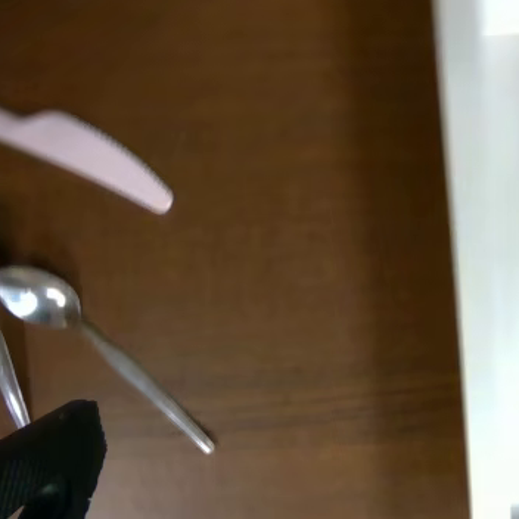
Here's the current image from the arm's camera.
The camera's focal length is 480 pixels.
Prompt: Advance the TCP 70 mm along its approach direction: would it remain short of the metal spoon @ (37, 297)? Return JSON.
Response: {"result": true}

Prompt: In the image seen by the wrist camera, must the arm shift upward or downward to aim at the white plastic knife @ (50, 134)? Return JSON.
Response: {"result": "up"}

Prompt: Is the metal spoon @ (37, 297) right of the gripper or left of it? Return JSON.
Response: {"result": "left"}

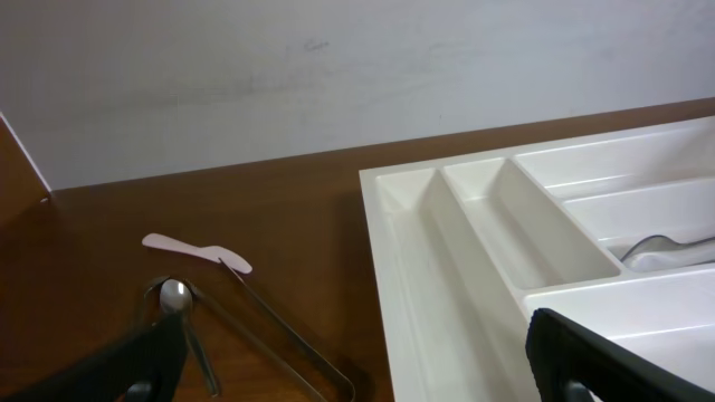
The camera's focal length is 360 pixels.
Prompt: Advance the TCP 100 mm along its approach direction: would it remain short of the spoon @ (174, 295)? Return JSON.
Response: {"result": true}

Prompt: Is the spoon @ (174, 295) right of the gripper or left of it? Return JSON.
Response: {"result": "left"}

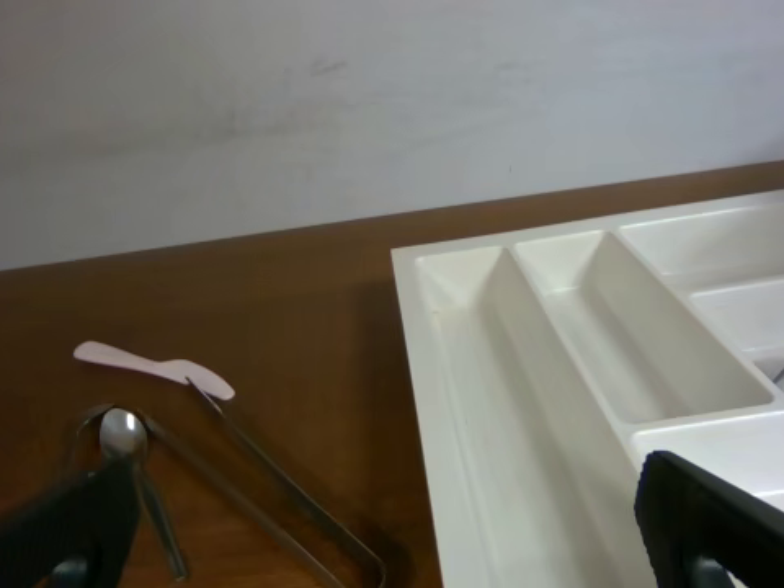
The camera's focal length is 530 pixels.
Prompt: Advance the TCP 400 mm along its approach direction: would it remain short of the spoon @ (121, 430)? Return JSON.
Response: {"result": false}

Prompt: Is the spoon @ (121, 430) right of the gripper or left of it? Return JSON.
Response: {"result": "left"}

